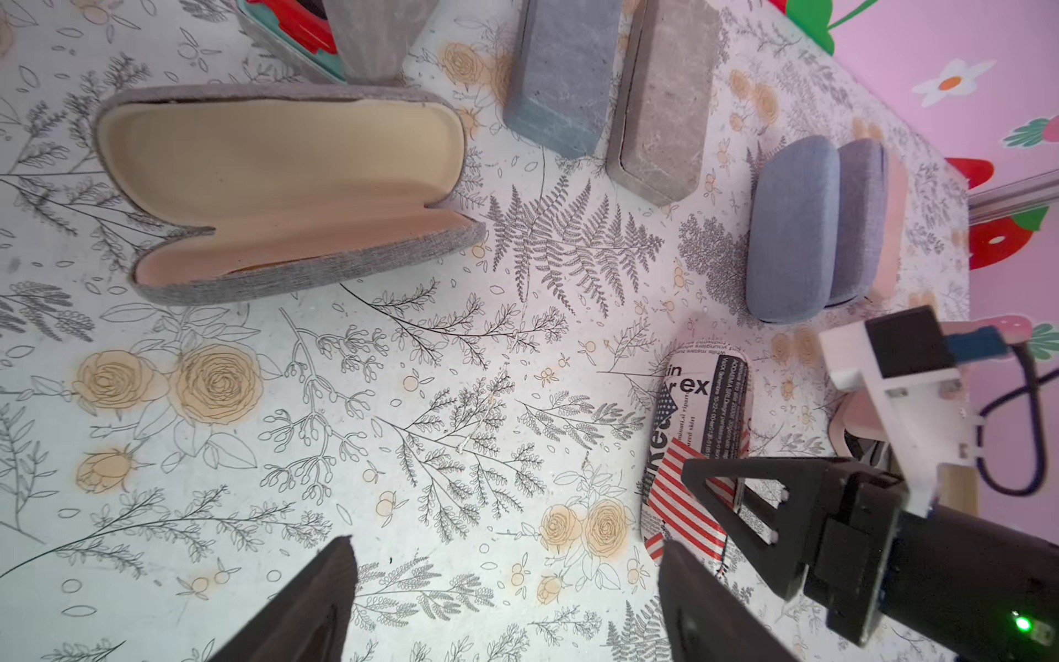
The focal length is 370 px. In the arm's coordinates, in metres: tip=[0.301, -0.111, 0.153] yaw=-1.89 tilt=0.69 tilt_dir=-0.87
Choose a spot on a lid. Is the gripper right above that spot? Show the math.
Lid: at (303, 171)
Spot straight below the gripper: (423, 455)
Offset right in the picture ≈ -0.069 m
Offset up in the picture ≈ 0.146 m
Picture right, in the arm's axes = (cos(yaw), sin(yaw)) = (cos(-1.89), sin(-1.89)) = (-0.314, -0.949)
Picture up, in the arm's axes = (-sin(yaw), cos(yaw)) = (0.949, -0.314)
Move = offset right · picture right + offset up · picture up = -0.069 · (-0.314, -0.949) + 0.146 · (0.949, -0.314) = (0.160, 0.020) m
Target = tip + move = (0.301, -0.111) + (0.160, 0.020) = (0.461, -0.091) m
Length of the move = √(0.160² + 0.020²) = 0.161 m
Lined up (within 0.02 m)? 0.161 ≥ 0.02, so no
